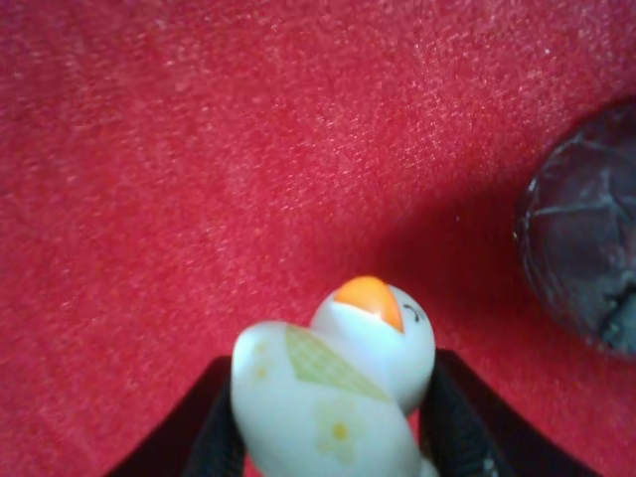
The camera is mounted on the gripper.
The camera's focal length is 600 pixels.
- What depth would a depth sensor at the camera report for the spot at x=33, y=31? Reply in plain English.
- Close to 7.0 inches.
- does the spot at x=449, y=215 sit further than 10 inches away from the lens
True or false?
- false
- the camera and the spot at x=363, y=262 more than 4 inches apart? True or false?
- true
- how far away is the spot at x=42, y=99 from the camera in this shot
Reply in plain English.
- The camera is 7.2 inches from the spot at x=42, y=99.
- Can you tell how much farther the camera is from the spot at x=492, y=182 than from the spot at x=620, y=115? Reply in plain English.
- Something like 1.4 inches.
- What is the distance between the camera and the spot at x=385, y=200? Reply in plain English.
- I'd say 7.0 inches.
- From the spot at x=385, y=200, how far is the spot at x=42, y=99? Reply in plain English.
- The distance is about 4.2 inches.
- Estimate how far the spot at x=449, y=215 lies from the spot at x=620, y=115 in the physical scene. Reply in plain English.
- Around 2.1 inches, point to point.
